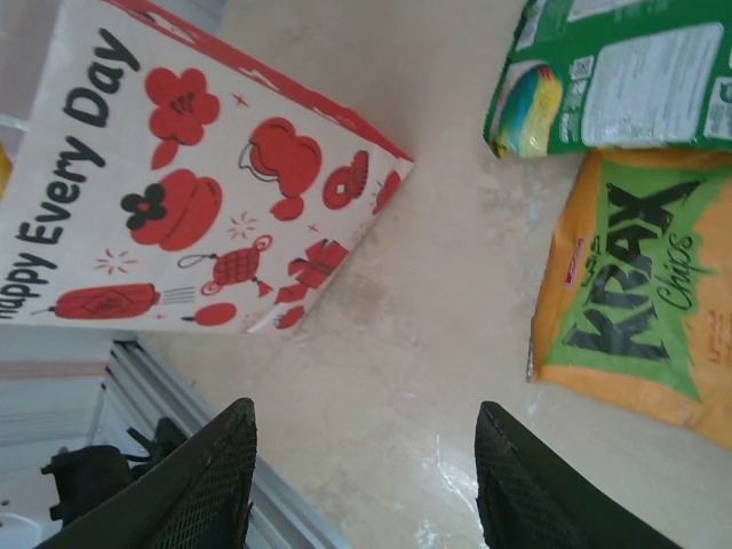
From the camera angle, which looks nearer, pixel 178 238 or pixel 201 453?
pixel 201 453

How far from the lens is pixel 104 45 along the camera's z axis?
0.668 ft

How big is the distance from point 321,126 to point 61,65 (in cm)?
14.9

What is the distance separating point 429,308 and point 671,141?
19.3 cm

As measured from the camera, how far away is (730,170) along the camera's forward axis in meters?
0.213

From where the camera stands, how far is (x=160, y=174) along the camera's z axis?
0.248m

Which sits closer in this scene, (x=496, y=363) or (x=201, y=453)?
(x=201, y=453)

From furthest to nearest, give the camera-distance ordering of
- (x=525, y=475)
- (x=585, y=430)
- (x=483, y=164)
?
(x=483, y=164) → (x=585, y=430) → (x=525, y=475)

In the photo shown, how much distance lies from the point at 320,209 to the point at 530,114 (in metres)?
0.160

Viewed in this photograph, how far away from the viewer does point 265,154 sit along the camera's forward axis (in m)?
0.285

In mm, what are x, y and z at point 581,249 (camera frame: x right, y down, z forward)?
(130, -13, 266)

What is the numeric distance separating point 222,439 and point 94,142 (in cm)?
20.0

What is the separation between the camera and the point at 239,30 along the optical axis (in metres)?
0.609

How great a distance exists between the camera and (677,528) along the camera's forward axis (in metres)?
0.238

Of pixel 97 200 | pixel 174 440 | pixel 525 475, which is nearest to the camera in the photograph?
pixel 525 475

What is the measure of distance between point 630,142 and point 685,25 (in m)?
0.060

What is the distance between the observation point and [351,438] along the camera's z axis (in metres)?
0.389

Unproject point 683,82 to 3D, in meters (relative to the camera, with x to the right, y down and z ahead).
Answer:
(0.157, -0.093, 0.219)

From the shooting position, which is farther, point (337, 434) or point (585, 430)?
point (337, 434)

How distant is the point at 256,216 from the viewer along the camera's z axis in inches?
12.15

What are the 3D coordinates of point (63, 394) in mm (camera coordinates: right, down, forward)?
(-476, 194, 708)

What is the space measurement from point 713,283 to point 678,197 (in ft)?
0.151

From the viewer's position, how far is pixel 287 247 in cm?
34.6
